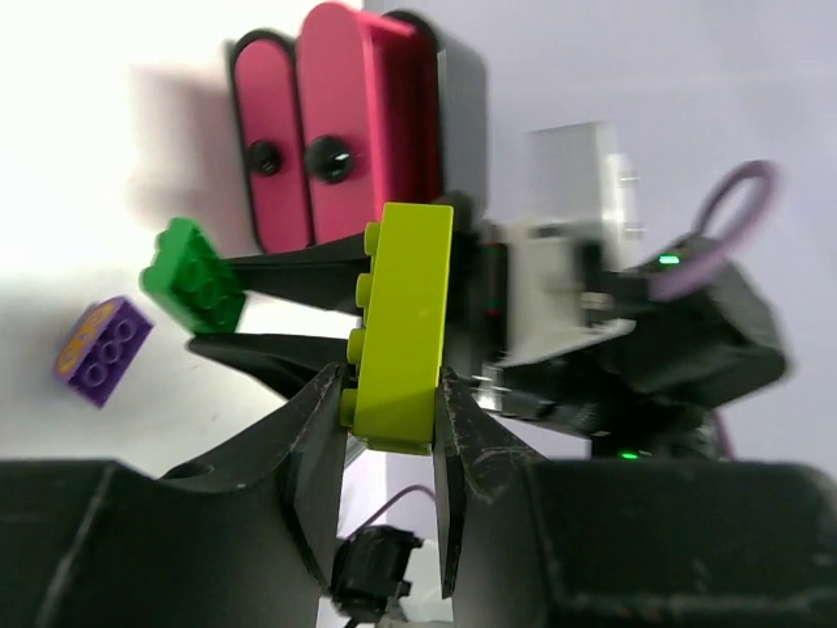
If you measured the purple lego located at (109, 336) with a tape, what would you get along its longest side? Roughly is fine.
6 cm
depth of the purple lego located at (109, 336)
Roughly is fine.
31 cm
